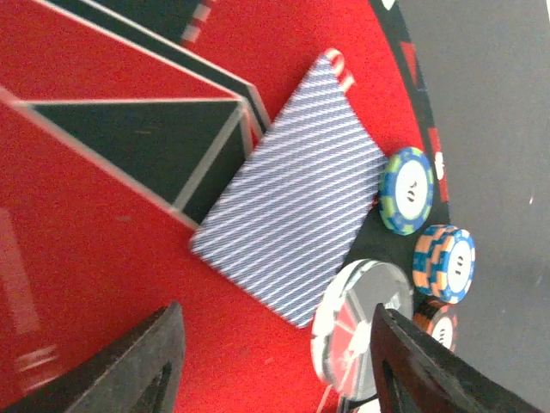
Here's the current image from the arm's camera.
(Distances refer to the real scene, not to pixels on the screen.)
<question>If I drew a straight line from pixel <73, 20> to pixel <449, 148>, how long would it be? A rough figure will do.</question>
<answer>20 cm</answer>
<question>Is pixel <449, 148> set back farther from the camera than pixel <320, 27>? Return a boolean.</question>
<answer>true</answer>
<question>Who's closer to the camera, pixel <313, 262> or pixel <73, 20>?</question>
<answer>pixel <73, 20></answer>
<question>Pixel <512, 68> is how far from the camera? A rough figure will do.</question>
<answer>26 cm</answer>
